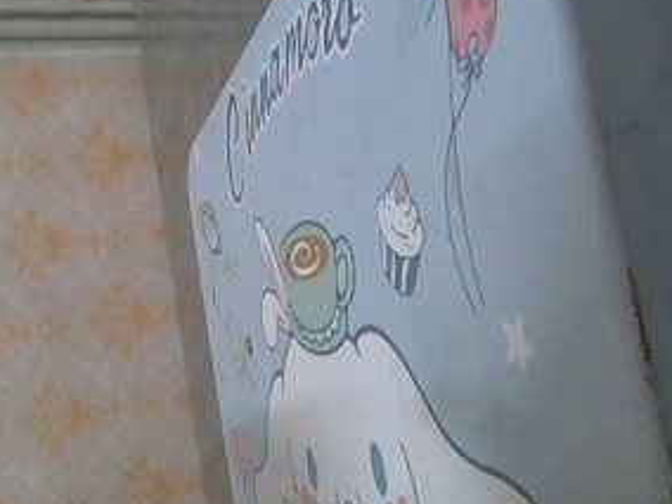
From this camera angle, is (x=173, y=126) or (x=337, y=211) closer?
(x=337, y=211)

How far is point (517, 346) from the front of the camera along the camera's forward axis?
0.319ft

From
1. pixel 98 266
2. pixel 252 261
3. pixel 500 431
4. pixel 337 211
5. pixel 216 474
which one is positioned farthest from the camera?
pixel 98 266

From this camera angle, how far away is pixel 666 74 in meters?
0.089

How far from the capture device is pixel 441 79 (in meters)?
0.107

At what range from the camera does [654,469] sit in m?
0.080

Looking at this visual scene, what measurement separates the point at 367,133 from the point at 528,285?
42 mm

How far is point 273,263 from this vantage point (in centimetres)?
17.3

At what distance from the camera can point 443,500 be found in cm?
11.8

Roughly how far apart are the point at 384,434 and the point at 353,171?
0.038 metres

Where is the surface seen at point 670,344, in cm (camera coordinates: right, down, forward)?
(3.0, 0.8, 8.2)

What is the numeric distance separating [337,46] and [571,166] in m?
0.057

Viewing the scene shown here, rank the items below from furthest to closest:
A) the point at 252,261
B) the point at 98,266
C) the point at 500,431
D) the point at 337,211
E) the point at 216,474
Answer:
the point at 98,266 → the point at 216,474 → the point at 252,261 → the point at 337,211 → the point at 500,431

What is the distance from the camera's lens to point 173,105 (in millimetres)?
644

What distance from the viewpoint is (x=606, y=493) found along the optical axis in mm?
86

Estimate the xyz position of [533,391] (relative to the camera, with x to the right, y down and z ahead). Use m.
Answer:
(0.021, 0.015, 0.095)

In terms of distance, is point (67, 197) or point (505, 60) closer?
point (505, 60)

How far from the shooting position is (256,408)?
0.194 meters

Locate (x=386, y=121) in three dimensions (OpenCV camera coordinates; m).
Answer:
(0.007, -0.017, 0.122)

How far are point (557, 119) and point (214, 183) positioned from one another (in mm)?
127

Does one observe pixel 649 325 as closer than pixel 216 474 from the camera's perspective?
Yes
